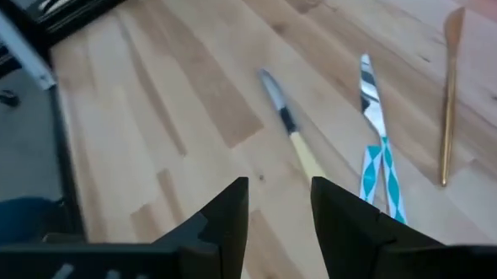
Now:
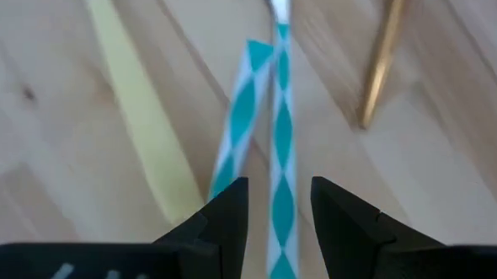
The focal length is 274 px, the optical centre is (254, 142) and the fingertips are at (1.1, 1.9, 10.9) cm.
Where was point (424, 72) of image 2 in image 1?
[478, 154]
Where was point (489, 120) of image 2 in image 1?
out of view
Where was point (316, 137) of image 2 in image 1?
[415, 192]
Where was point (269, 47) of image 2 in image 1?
[379, 148]
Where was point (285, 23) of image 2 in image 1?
[385, 136]
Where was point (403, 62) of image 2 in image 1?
[463, 151]
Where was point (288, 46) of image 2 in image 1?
[389, 146]
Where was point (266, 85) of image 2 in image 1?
[380, 165]
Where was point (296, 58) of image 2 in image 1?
[394, 152]
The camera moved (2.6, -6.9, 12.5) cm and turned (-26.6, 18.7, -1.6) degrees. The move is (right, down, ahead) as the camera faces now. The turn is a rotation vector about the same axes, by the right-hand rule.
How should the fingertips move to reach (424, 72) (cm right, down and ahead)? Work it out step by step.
Match in image 1: (478, 154)
Lens distortion: too large to triangulate
Depth ≈ 13.8 cm
Right of the camera = (x − centre x) × depth ÷ focal length = (424 − 254) × 13.8 ÷ 274 = 8.6 cm
Down from the camera = (y − centre y) × depth ÷ focal length = (72 − 142) × 13.8 ÷ 274 = -3.5 cm
From the fingertips = (right, down, depth) − fingertips = (8.6, -3.5, 13.8) − (1.1, 1.9, 10.9) = (7.5, -5.4, 2.9) cm
Is that point where the fingertips would close? no
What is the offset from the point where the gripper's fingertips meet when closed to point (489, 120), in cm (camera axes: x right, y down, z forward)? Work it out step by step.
Match in image 1: out of view, so can't triangulate
Depth ≈ 14.0 cm
Right of the camera ≈ 12.2 cm
Down from the camera ≈ -1.1 cm
From the fingertips = (right, down, depth) − fingertips = (12.2, -1.1, 14.0) − (1.1, 1.9, 10.9) = (11.1, -3.0, 3.1) cm
Is that point where the fingertips would close? no
